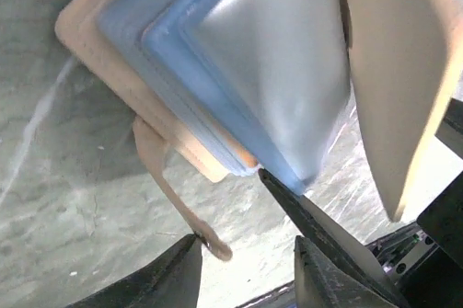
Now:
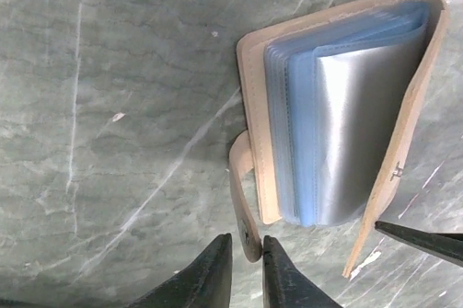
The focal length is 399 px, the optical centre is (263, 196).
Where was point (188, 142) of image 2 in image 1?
[26, 125]
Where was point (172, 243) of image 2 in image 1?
[54, 246]
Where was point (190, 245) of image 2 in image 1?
[80, 242]
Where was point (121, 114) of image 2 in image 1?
out of view
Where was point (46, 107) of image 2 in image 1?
out of view
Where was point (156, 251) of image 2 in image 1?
[36, 260]
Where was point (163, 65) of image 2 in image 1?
out of view
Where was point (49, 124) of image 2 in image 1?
out of view
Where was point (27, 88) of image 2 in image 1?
out of view
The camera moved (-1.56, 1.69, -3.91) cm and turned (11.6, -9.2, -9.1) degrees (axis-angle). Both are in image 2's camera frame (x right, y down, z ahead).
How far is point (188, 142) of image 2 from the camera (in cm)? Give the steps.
Match in image 1: (26, 125)
Lens distortion: small
Without the rotation = (26, 125) rotated by (-11.6, 9.2, 9.1) degrees = (116, 180)
Shift in x = 116 - 188 = -72 px
Pixels from centre = 116 - 263 = -147 px
Depth = (focal length * move right - pixels from centre * move ahead) / shift = (399 * (-1.56) - (-147) * (-3.91)) / (-72) = (-622.44 - 574.77) / (-72) = -1197.21 / (-72) = 16.6 cm
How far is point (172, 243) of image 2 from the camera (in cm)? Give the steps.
Match in image 1: (54, 246)
Lens distortion: small
Without the rotation = (54, 246) rotated by (-11.6, 9.2, 9.1) degrees = (113, 296)
Shift in x = 113 - 172 = -59 px
Pixels from centre = 113 - 263 = -150 px
Depth = (focal length * move right - pixels from centre * move ahead) / shift = (399 * (-1.56) - (-150) * (-3.91)) / (-59) = (-622.44 - 586.5) / (-59) = -1208.94 / (-59) = 20.5 cm
